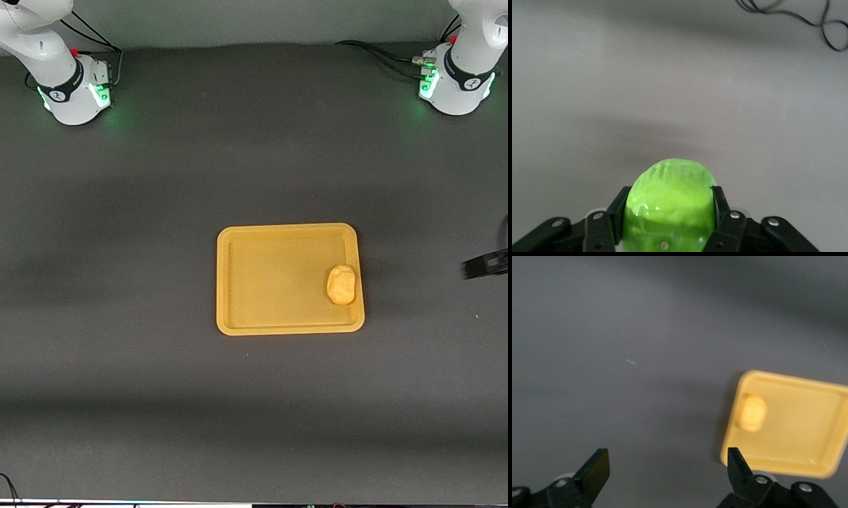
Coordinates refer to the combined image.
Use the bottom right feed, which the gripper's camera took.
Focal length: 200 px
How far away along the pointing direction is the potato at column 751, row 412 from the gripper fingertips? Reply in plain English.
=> Along the tool axis, the potato at column 751, row 412 sits beyond the tool tip by 32.1 centimeters.
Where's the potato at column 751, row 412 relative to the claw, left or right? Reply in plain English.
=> Relative to my fingers, the potato at column 751, row 412 is on my right.
